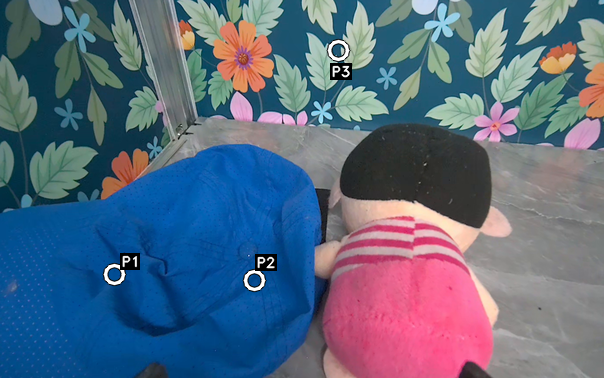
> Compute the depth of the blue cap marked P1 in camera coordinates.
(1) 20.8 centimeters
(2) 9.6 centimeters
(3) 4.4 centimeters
1
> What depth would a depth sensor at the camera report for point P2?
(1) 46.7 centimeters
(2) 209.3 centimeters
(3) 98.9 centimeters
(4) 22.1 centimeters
4
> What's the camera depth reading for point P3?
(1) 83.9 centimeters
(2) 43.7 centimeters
2
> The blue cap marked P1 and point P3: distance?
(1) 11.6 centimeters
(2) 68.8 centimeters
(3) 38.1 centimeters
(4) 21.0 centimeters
3
